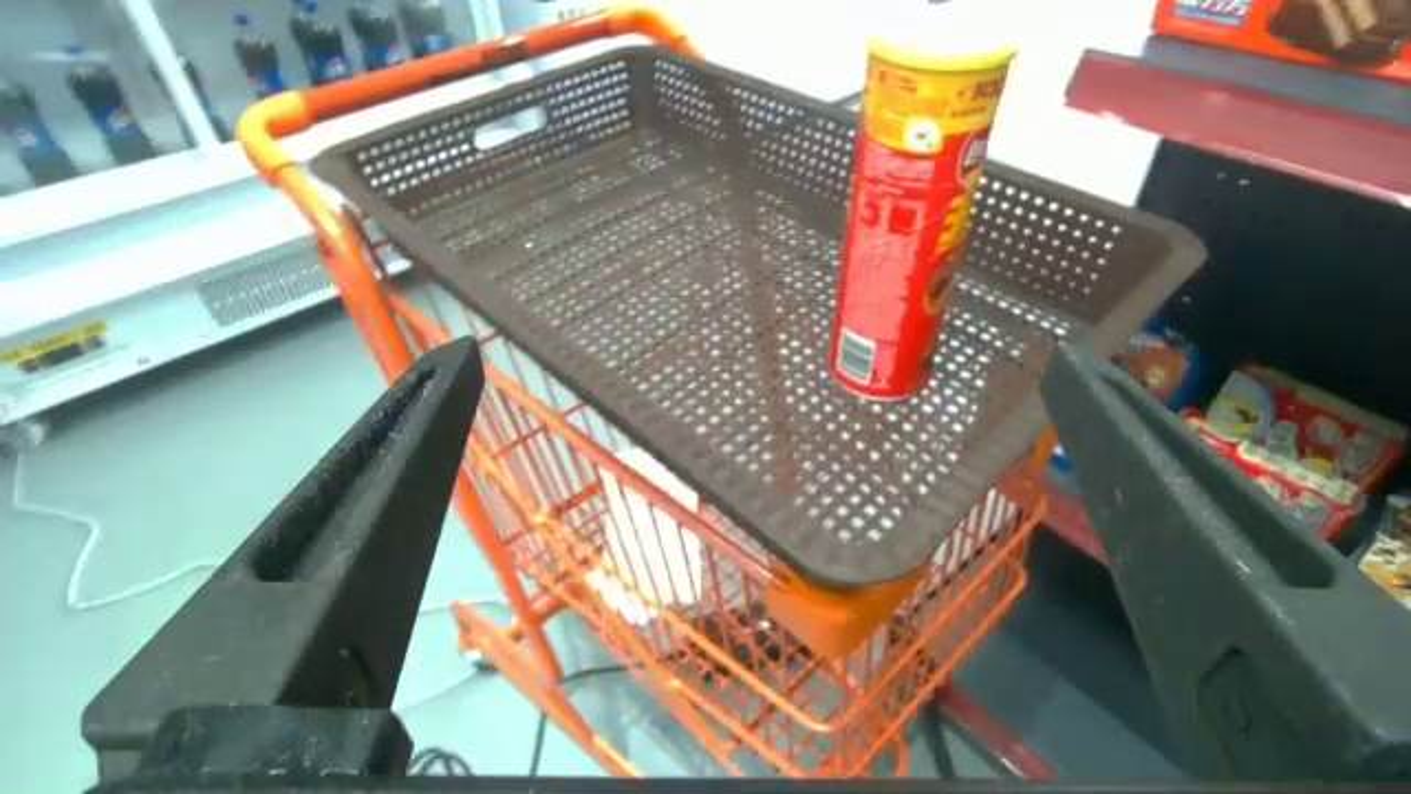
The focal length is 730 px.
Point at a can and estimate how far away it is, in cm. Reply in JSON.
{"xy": [929, 91], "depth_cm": 33.2}
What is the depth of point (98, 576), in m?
1.326
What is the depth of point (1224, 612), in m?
0.080
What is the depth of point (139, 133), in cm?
137.5
